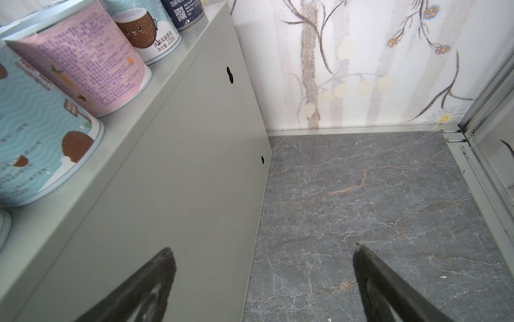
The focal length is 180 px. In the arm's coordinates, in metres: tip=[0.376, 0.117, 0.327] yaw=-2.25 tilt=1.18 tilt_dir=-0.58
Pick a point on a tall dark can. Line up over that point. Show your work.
Tall dark can: at (184, 10)
Going straight down, the gripper lands at: (306, 300)
Error right in the picture ~ -0.084 m
Error up in the picture ~ 0.256 m
Picture right, in the arm's axes = (cos(yaw), sin(yaw)) = (cos(-2.25), sin(-2.25)) = (-0.628, -0.778)
Picture up, in the arm's axes = (-sin(yaw), cos(yaw)) = (0.778, -0.628)
Move = error right * picture right + error up * picture up = -0.084 * (-0.628, -0.778) + 0.256 * (0.778, -0.628) = (0.252, -0.095) m
Target = tip + move = (0.376, 0.117) + (0.252, -0.095) = (0.628, 0.022) m
Length of the move = sqrt(0.252**2 + (-0.095)**2) = 0.269 m
Lined up already (within 0.02 m)? 0.269 >= 0.02, so no
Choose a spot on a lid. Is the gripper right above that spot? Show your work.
Lid: at (57, 11)
Going straight down, the gripper lands at: (306, 300)
Error right in the picture ~ -0.107 m
Error up in the picture ~ 0.118 m
Picture right, in the arm's axes = (cos(yaw), sin(yaw)) = (cos(-2.25), sin(-2.25)) = (-0.628, -0.778)
Picture up, in the arm's axes = (-sin(yaw), cos(yaw)) = (0.778, -0.628)
Move = error right * picture right + error up * picture up = -0.107 * (-0.628, -0.778) + 0.118 * (0.778, -0.628) = (0.159, 0.009) m
Target = tip + move = (0.376, 0.117) + (0.159, 0.009) = (0.535, 0.126) m
Length of the move = sqrt(0.159**2 + 0.009**2) = 0.159 m
Lined up (within 0.02 m)? 0.159 >= 0.02, so no
